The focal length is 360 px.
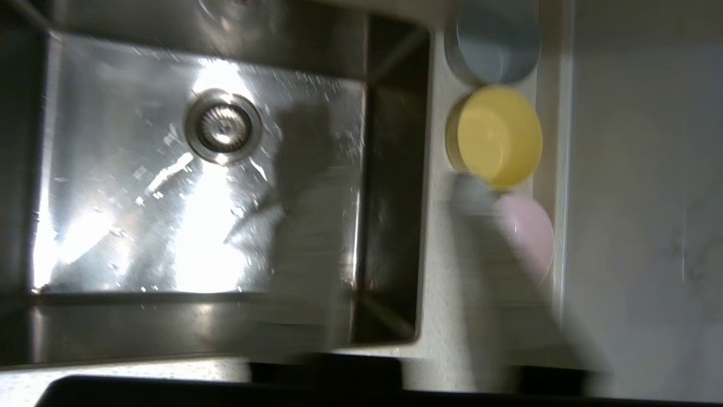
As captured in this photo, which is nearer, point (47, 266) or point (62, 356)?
point (62, 356)

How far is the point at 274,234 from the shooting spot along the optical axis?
619 millimetres

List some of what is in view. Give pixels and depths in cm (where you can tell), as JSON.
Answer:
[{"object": "pink bowl", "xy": [531, 232]}, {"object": "yellow bowl", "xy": [500, 135], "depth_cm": 49.0}, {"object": "grey-blue bowl", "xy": [497, 47], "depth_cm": 50.4}, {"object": "sink", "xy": [113, 237], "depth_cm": 54.2}, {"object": "counter", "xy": [446, 237]}]

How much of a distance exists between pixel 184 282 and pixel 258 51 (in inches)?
15.10

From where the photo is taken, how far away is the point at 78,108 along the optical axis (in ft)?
1.759

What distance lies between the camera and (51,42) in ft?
1.718

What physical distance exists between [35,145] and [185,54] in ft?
0.813

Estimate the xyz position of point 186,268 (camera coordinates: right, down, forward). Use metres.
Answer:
(-0.280, 0.101, 0.573)

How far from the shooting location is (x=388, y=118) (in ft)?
1.948

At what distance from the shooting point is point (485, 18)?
0.500 m

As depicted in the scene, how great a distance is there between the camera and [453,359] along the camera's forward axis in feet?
1.494

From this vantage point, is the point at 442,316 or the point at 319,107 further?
the point at 319,107

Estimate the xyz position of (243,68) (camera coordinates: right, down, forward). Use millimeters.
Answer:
(-203, -231, 613)

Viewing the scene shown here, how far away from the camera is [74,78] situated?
0.537m

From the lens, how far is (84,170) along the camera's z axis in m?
0.534

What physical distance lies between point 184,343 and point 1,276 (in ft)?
0.854

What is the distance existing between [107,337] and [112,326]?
3.9 cm
